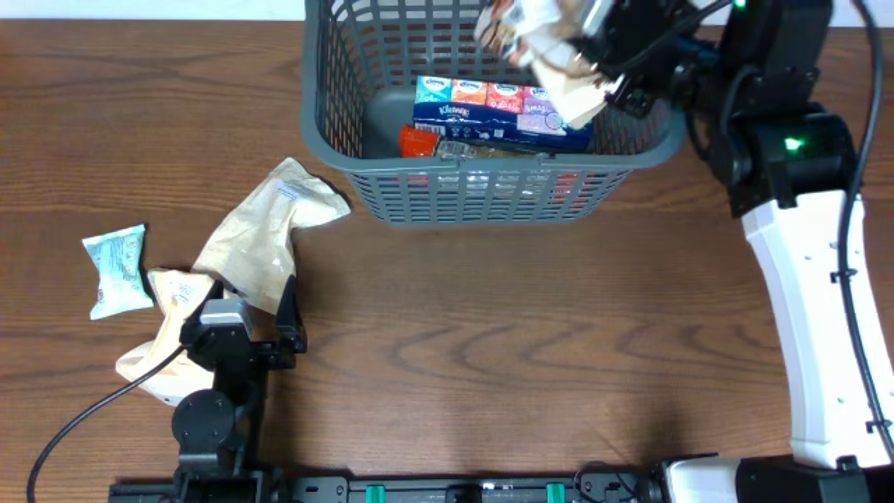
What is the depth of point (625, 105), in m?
0.561
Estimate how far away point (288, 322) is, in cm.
69.0
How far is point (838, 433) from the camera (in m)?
0.399
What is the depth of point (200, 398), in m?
0.589
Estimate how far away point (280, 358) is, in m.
0.697
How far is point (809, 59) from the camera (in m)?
0.444
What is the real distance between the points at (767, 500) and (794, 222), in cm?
20.0
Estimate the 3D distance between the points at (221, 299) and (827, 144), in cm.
62.2
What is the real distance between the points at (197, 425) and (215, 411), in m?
0.019
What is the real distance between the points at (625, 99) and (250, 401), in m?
0.474
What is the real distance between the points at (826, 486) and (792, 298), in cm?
12.1
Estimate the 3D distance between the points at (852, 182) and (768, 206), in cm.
5.7
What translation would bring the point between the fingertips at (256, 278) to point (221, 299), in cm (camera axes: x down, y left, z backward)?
2.4, 4.0, 0.4
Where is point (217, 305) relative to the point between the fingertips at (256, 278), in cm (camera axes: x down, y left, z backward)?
3.1, 4.4, 0.4
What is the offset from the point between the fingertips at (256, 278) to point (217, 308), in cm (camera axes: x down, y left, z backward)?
3.4, 4.4, 0.5
